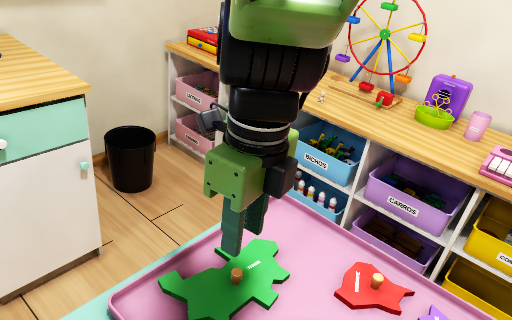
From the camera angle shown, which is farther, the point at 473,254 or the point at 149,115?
the point at 149,115

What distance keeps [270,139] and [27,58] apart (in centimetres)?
125.5

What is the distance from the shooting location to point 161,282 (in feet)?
1.694

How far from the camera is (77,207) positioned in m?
1.346

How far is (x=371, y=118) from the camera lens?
5.014 ft

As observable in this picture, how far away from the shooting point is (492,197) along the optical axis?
4.855 ft

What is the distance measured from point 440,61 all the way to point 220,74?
1.603 meters

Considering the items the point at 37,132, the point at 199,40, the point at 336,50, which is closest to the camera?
the point at 37,132

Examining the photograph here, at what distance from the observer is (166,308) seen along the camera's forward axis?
495 mm

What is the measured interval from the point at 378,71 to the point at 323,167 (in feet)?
1.931

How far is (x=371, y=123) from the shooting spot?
148.6 centimetres

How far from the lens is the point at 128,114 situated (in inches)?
82.73

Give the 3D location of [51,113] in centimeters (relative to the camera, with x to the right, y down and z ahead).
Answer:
(-60.2, -13.7, 112.9)

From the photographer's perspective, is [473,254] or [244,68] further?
[473,254]

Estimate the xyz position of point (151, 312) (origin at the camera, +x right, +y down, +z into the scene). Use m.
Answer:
(-0.133, 0.194, 0.487)

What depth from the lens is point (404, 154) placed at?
4.491ft

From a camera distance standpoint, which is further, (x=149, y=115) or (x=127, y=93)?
(x=149, y=115)

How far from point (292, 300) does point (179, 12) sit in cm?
188.4

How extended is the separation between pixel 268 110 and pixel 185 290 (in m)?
0.292

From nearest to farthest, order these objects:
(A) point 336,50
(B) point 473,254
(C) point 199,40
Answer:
(B) point 473,254 < (A) point 336,50 < (C) point 199,40

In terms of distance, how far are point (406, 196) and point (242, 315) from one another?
109.5cm

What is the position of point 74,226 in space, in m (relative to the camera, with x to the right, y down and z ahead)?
(-0.649, 0.238, 1.371)

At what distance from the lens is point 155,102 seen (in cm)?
220.8
